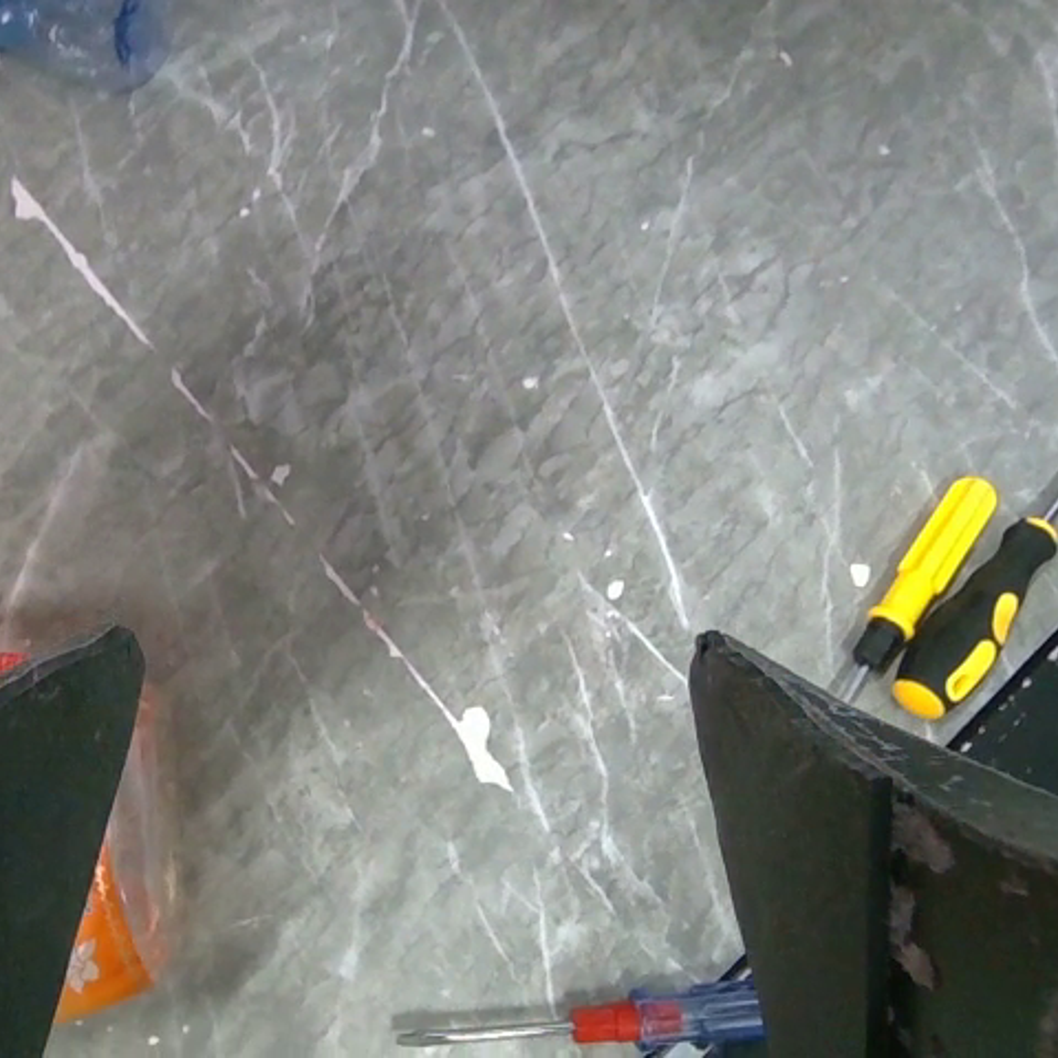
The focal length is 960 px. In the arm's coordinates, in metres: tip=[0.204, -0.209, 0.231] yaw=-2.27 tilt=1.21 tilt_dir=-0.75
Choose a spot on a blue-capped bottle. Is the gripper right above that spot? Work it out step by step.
Blue-capped bottle: pixel (93, 42)
Where the gripper would land: (360, 766)
Offset right in the picture ≈ -0.131 m
Offset up in the picture ≈ 0.307 m
Picture right, in the arm's axes = (cos(yaw), sin(yaw)) = (cos(-2.27), sin(-2.27)) = (-0.644, -0.765)
Picture up, in the arm's axes = (-sin(yaw), cos(yaw)) = (0.765, -0.644)
Move = offset right · picture right + offset up · picture up = -0.131 · (-0.644, -0.765) + 0.307 · (0.765, -0.644) = (0.319, -0.097) m
Goal = tip + move = (0.204, -0.209) + (0.319, -0.097) = (0.523, -0.306) m
Length of the move = √(0.319² + (-0.097)²) = 0.333 m
Lined up (within 0.02 m)? 0.333 ≥ 0.02, so no
